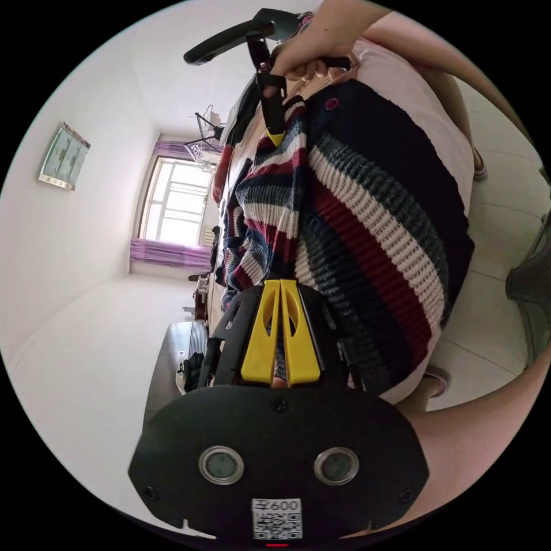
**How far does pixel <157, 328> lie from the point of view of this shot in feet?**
7.9ft.

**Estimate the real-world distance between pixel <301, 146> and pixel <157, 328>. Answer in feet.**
10.9ft.

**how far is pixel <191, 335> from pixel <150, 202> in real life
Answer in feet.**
16.3ft.

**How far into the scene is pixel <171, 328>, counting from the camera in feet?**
8.2ft.

